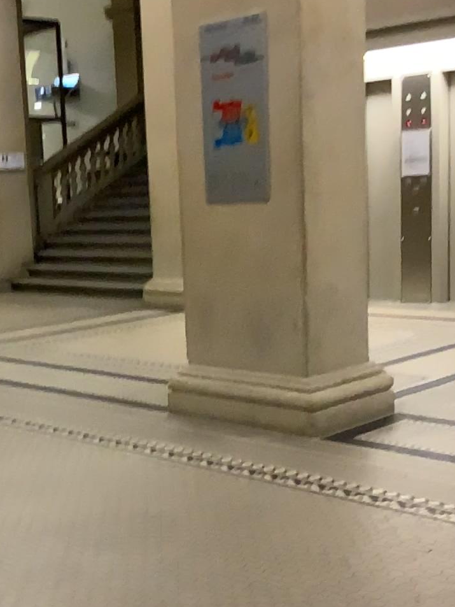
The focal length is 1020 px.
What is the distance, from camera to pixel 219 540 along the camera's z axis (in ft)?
11.6

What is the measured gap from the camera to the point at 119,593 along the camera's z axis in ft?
10.1

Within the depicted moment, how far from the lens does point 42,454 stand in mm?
4632

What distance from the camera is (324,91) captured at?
196 inches

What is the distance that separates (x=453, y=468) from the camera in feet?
14.2

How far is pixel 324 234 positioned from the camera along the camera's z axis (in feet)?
16.3

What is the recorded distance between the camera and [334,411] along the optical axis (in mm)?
4983

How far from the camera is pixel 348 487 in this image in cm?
411
